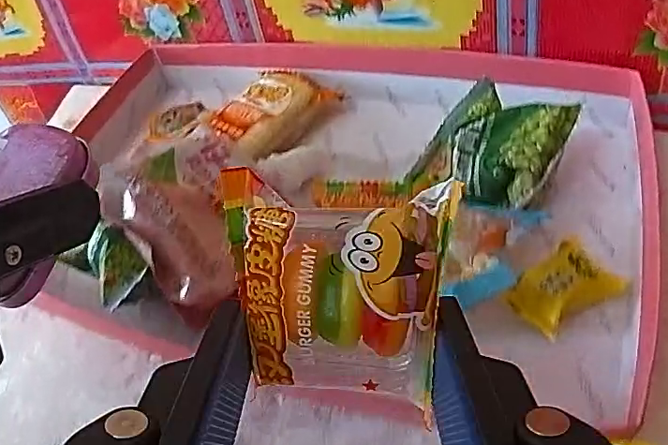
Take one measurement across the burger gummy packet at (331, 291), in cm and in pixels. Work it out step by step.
Physical span ≈ 3.8 cm
Edge pixels: (239, 286), (437, 298)
Span in pixels = √((437 - 239)² + (298 - 286)²) = 198 px
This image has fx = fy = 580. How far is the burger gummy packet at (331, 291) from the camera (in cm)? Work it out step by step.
Depth = focal length · physical span / span in pixels = 580 · 3.8 / 198 = 11.1 cm
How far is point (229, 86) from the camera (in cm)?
33.9
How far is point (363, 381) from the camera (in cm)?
10.6
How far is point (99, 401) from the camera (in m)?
0.209
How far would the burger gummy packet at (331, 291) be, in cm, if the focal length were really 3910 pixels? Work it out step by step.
Depth = focal length · physical span / span in pixels = 3910 · 3.8 / 198 = 75.0 cm
